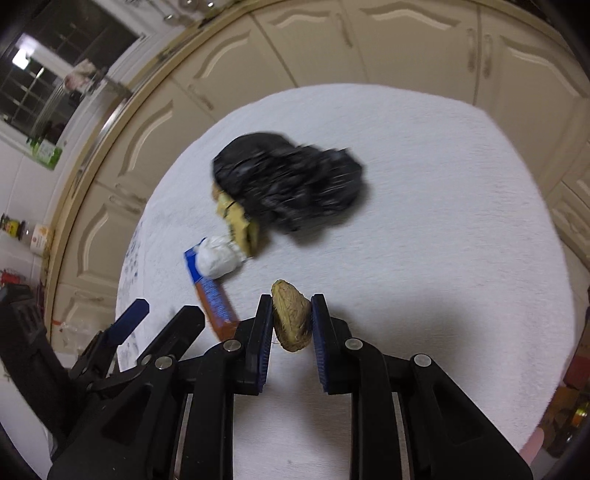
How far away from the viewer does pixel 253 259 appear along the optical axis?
19.7cm

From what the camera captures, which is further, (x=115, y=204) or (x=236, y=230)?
(x=115, y=204)

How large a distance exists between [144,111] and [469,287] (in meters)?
0.88

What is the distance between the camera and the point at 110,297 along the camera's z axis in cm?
76.5

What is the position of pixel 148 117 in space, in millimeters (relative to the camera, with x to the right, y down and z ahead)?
(-481, -422, 574)

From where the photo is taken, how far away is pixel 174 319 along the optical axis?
4.57 inches

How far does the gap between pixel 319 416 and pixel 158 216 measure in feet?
1.03

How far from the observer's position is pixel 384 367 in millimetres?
62

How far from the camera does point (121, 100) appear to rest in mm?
747

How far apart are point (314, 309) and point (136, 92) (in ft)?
2.98

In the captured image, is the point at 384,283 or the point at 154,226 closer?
the point at 384,283

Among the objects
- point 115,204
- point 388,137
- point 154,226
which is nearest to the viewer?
point 388,137

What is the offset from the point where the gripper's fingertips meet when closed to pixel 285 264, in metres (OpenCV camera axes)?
(-0.005, -0.019, 0.052)

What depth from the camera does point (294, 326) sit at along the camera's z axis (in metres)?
0.10

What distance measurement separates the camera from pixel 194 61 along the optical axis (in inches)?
22.03

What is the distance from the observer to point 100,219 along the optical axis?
2.008ft

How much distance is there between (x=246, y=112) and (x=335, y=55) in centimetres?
65.4

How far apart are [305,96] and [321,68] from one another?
72.7 centimetres

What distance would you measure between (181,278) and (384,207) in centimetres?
21.5

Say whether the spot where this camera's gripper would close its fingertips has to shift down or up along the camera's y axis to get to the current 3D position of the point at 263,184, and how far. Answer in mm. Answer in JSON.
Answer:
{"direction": "up", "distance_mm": 74}

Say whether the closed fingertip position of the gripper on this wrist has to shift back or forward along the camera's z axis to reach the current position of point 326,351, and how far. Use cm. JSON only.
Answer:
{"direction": "back", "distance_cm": 5.5}

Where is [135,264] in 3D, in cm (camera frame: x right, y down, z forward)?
(-23.7, 3.3, 29.1)

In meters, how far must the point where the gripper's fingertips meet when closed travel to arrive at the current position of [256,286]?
0.07

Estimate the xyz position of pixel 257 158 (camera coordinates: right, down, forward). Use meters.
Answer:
(-0.021, -0.053, 0.138)

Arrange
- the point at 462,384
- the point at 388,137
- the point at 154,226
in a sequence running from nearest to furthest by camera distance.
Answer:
the point at 462,384 → the point at 388,137 → the point at 154,226

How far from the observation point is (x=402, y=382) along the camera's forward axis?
61mm

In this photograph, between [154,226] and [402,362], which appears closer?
[402,362]
